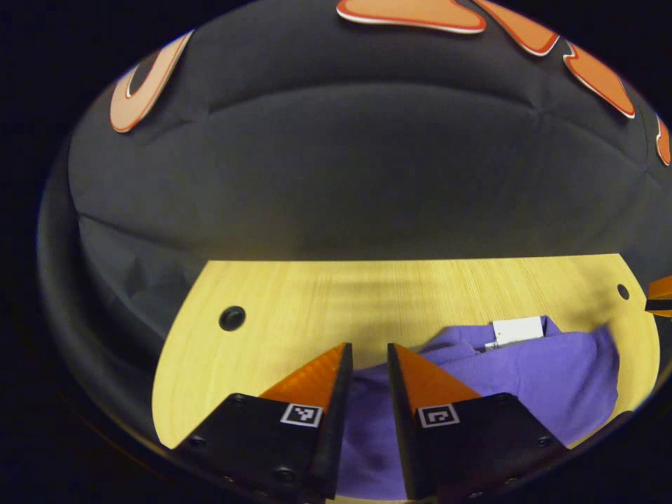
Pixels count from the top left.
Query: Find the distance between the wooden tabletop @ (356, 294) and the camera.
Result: 36.3 cm.
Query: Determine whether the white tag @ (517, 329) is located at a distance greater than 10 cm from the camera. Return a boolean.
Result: True
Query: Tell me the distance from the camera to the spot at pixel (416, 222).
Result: 27.2 cm.
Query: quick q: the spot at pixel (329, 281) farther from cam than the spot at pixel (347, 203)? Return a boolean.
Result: True
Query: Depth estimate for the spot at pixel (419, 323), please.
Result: 30.1 cm.
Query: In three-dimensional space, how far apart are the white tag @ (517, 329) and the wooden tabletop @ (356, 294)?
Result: 27.1 cm.
